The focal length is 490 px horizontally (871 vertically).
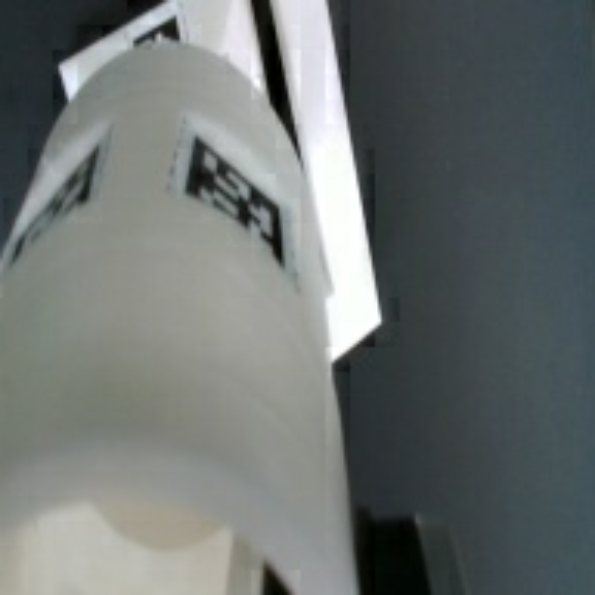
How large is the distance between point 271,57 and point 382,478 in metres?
0.155

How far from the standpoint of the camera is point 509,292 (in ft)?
0.949

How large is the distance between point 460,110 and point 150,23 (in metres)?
0.159

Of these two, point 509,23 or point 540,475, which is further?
point 540,475

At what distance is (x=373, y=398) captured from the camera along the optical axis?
0.286m

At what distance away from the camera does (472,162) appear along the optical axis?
26.8cm

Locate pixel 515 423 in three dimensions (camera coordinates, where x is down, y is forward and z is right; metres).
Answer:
(0.045, 0.308, 0.138)

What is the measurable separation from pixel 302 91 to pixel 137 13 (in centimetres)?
7.9

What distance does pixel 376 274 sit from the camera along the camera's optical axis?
10.66 inches

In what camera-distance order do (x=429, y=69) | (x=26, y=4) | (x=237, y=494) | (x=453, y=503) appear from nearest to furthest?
(x=237, y=494)
(x=26, y=4)
(x=429, y=69)
(x=453, y=503)

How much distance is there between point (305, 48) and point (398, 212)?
8.4cm

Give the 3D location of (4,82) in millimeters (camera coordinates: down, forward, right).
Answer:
(-54, 220, -130)

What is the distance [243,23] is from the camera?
0.214 meters

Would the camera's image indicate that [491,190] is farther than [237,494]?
Yes

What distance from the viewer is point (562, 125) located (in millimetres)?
275

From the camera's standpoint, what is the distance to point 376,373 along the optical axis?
28.3cm

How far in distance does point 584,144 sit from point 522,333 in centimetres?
7.0

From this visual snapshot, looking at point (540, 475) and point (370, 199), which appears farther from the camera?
point (540, 475)

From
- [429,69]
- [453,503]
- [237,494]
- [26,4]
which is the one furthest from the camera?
[453,503]

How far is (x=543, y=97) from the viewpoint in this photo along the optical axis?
269 mm

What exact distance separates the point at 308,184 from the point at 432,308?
0.328ft

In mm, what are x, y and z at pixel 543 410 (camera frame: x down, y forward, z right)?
(41, 311, 157)

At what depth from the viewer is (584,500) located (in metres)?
0.332
